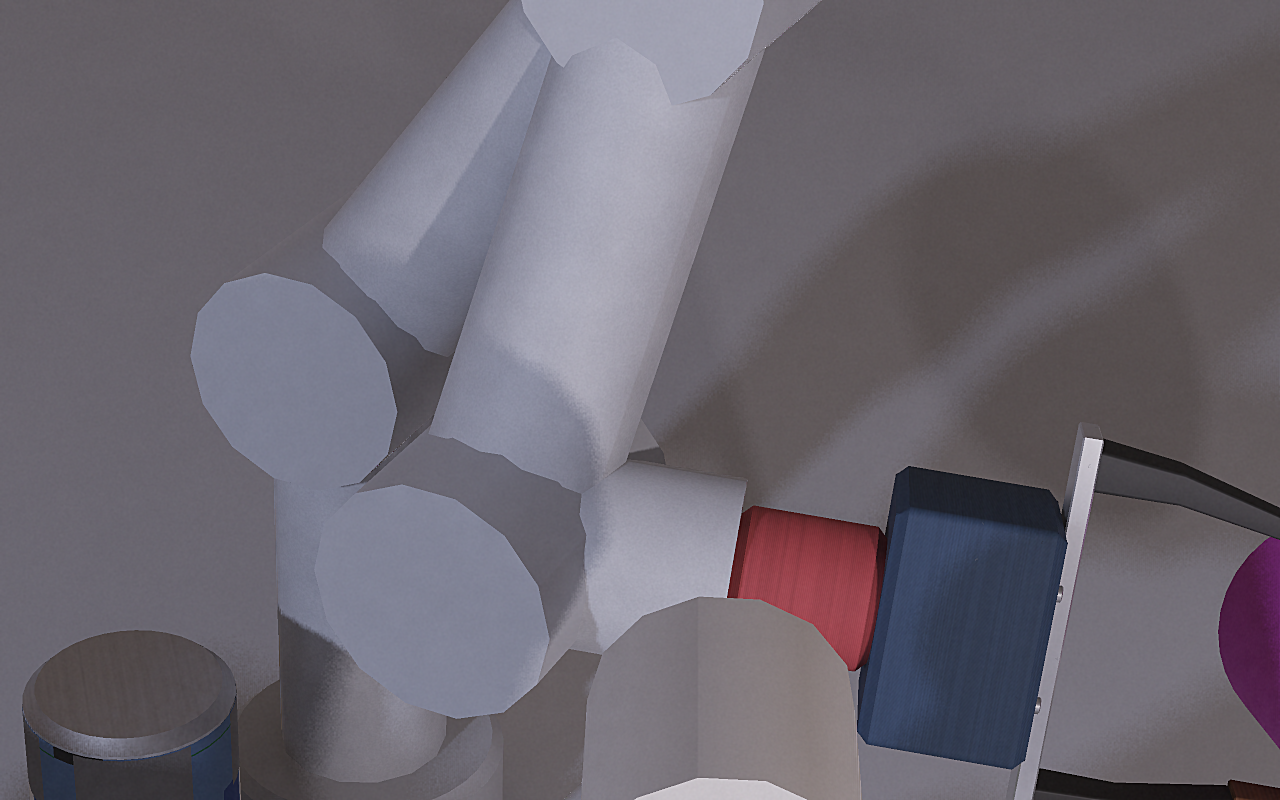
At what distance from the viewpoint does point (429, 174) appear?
0.846m

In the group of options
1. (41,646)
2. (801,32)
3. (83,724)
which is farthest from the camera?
(801,32)

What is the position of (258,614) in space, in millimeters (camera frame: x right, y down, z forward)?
(-153, 86, 1125)

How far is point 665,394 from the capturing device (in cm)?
129.3

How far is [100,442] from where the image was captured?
1237 millimetres

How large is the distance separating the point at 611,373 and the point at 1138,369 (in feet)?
1.930

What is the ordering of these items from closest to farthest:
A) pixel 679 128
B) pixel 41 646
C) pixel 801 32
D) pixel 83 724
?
1. pixel 679 128
2. pixel 83 724
3. pixel 41 646
4. pixel 801 32

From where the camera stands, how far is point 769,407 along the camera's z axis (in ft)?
4.220

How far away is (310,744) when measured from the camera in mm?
973

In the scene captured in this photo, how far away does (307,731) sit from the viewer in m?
0.971

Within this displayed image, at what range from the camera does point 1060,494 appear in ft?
4.032

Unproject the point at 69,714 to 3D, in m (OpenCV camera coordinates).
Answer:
(-0.175, 0.096, 0.859)

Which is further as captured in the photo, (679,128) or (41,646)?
(41,646)

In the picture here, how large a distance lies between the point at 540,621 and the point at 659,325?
0.304ft

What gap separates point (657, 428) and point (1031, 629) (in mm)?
485

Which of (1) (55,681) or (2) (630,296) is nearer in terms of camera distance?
(2) (630,296)

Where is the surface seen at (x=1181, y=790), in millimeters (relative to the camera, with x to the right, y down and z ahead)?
(160, 116, 829)

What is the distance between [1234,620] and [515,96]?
26.9 cm

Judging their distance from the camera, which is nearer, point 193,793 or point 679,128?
point 679,128

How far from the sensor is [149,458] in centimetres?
122.7

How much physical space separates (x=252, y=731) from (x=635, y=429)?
25.4 centimetres

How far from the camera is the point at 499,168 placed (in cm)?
83.2

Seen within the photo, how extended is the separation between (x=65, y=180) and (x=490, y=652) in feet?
2.442
